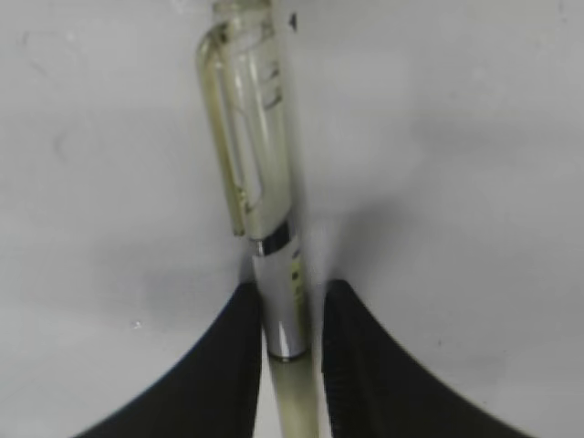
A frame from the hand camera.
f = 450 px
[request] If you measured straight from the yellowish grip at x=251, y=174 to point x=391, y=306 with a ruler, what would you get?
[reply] The straight-line distance between the yellowish grip at x=251, y=174 and point x=391, y=306 is 2.1 in.
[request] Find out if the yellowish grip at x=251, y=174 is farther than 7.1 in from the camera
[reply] No
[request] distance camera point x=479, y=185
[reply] The distance between the camera and point x=479, y=185 comes out to 4.1 in.
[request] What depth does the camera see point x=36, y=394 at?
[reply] The depth of point x=36, y=394 is 5.6 in.
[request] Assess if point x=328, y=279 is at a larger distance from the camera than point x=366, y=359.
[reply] Yes
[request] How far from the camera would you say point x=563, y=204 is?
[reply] Point x=563, y=204 is at a depth of 4.1 in.
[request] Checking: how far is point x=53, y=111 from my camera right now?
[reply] Point x=53, y=111 is at a depth of 3.9 in.
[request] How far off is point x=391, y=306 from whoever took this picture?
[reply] In camera coordinates, point x=391, y=306 has a depth of 4.7 in.
